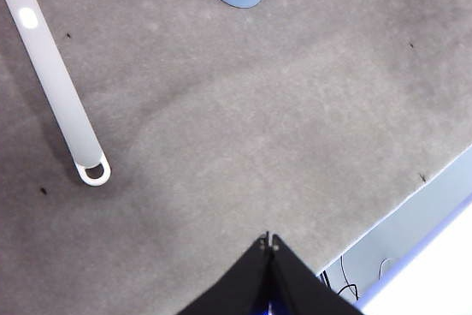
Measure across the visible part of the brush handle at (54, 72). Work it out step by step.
Real size ~ 1.9 cm
Edge pixels: (39, 79), (66, 67)
Apparent size = sqrt((66 - 39)**2 + (79 - 67)**2) = 30 px
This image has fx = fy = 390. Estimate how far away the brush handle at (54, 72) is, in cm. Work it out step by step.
Depth = focal length * real size / apparent size = 390 * 1.9 / 30 = 24.7 cm
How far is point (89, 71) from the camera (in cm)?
28.8
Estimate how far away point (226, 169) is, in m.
0.302
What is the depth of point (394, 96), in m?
0.403
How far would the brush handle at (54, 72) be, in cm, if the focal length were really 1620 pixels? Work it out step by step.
Depth = focal length * real size / apparent size = 1620 * 1.9 / 30 = 102.6 cm
